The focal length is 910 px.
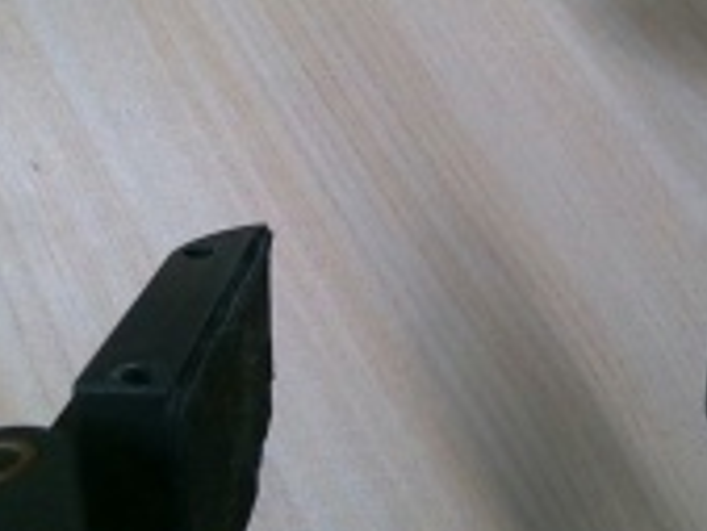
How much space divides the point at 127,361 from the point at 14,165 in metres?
0.109

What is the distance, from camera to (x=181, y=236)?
0.163 metres

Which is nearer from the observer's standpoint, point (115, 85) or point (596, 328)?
point (596, 328)

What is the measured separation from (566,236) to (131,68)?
0.085 metres

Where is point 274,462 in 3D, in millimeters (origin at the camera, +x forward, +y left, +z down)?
(154, 13, 33)

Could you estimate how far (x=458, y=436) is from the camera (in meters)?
0.150

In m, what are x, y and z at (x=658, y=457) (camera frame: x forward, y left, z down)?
(0.144, -0.049, 0.031)

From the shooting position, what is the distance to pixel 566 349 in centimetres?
14.9

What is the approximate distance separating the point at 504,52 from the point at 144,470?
11.1 centimetres

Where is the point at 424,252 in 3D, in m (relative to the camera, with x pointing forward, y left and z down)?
(0.155, -0.012, -0.002)

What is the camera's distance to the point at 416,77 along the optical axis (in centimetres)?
16.0

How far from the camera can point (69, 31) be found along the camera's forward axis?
0.566 feet

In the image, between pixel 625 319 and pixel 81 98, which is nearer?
pixel 625 319

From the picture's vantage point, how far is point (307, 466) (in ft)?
0.503

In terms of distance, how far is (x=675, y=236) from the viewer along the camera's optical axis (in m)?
0.148

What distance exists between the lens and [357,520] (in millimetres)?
151

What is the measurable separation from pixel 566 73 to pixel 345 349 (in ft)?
0.201

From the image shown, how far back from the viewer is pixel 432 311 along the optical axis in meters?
0.153

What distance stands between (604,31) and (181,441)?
0.116 m

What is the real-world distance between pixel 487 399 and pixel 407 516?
23 millimetres
